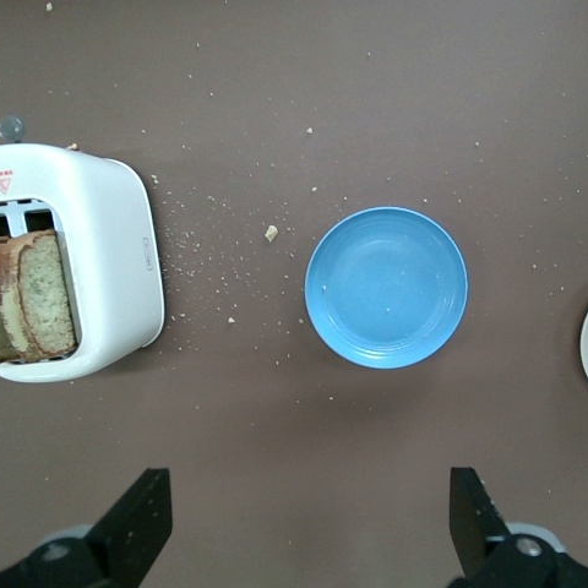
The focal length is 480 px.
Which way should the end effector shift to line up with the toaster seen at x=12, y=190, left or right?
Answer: For the toaster seen at x=12, y=190, it's left.
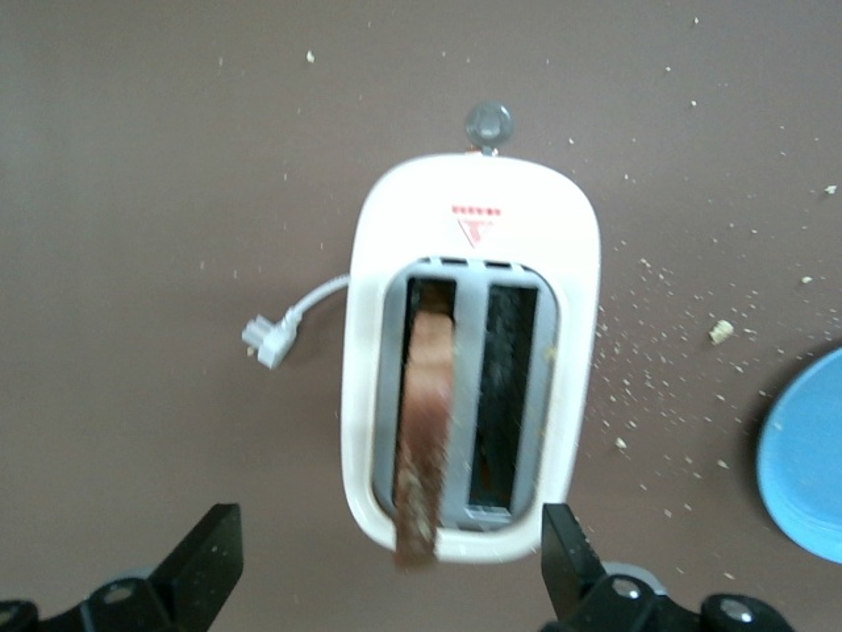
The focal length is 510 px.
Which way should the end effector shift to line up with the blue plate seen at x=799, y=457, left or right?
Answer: For the blue plate seen at x=799, y=457, it's right.
